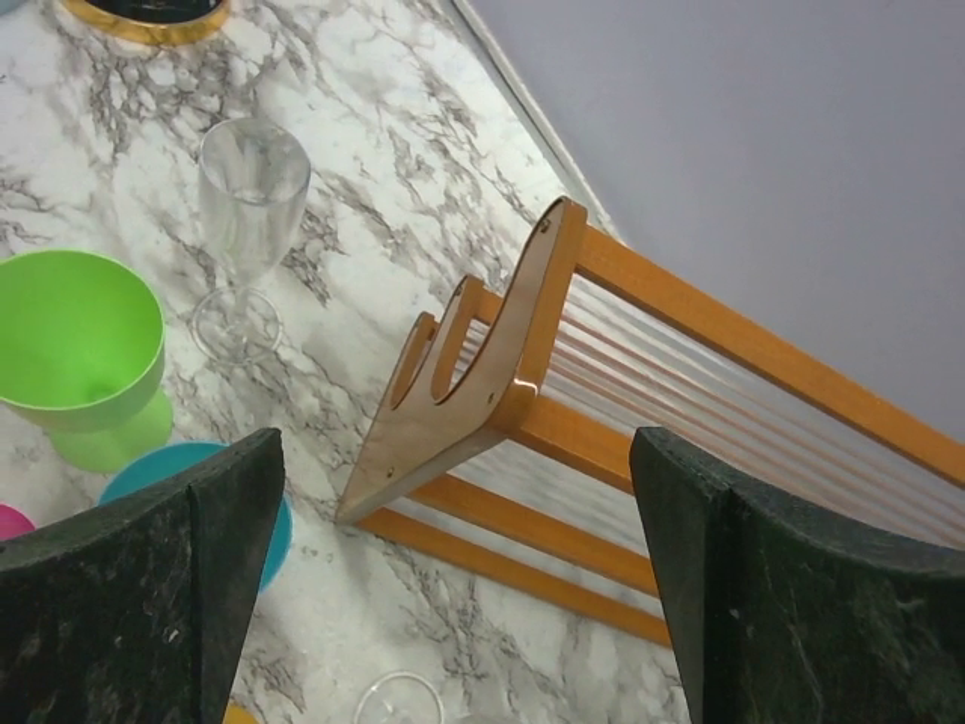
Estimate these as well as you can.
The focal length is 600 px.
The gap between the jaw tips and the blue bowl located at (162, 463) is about 19 centimeters.
